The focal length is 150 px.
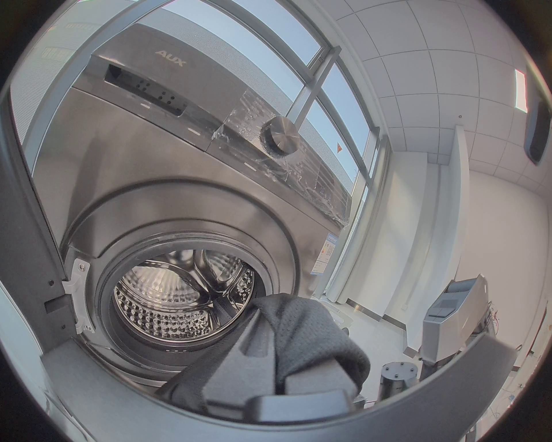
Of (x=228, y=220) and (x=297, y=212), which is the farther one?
(x=297, y=212)

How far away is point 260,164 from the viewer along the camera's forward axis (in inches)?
8.14

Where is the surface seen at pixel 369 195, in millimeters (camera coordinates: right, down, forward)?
(1407, -381, 2023)

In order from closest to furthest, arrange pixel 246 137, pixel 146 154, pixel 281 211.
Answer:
pixel 146 154, pixel 246 137, pixel 281 211

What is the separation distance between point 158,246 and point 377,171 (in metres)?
2.68

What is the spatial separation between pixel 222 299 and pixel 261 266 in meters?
0.39

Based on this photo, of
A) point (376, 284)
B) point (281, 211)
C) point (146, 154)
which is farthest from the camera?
point (376, 284)

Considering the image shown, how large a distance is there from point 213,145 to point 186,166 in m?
0.04

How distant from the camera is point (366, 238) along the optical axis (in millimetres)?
2040

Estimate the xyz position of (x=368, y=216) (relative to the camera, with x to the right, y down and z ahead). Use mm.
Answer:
(1330, -60, 1957)

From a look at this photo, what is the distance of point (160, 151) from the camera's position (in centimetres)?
13.2

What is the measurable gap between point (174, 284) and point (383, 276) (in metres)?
2.46

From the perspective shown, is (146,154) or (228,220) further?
(228,220)

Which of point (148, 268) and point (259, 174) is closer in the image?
point (259, 174)

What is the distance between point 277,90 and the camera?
1.00m

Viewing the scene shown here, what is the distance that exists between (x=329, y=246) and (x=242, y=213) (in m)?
0.26

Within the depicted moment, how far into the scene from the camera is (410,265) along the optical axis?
174.3 cm

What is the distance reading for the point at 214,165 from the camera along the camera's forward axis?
0.568ft

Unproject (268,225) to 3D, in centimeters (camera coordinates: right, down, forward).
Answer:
(-1.3, 0.8, 25.4)

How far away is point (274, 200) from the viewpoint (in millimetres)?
240

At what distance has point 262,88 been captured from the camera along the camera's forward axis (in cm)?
90.6

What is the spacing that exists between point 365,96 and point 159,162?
256.8 cm

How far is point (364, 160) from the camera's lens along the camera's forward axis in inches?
79.08
